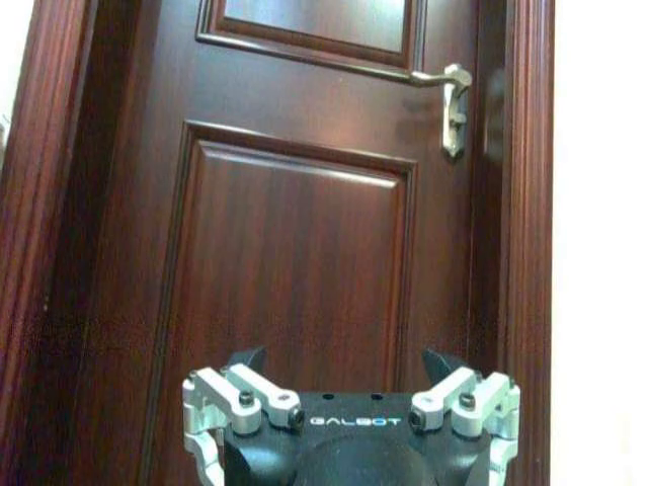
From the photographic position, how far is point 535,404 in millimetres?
504

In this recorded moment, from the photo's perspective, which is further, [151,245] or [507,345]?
[151,245]

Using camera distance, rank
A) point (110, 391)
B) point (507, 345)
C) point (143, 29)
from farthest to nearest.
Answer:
point (143, 29) → point (110, 391) → point (507, 345)

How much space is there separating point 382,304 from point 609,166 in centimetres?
44.1

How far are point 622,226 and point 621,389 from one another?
0.683ft

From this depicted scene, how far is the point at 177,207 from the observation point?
0.598m

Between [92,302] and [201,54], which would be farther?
[201,54]

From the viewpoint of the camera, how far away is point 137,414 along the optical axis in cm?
56.5

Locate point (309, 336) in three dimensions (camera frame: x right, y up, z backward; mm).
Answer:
(-37, -123, -605)

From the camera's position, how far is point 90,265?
0.547 metres

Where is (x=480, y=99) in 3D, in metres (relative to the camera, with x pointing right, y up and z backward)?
(0.301, 0.222, -0.652)

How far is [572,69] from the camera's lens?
0.590 meters

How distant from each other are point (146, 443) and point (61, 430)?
124 mm

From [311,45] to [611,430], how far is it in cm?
73.3

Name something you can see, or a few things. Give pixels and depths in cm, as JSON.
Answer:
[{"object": "silver lever handle", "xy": [446, 96], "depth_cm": 65.9}]

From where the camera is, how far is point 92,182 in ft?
1.752

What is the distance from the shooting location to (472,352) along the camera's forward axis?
60.0 cm

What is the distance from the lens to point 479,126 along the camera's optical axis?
0.645 metres
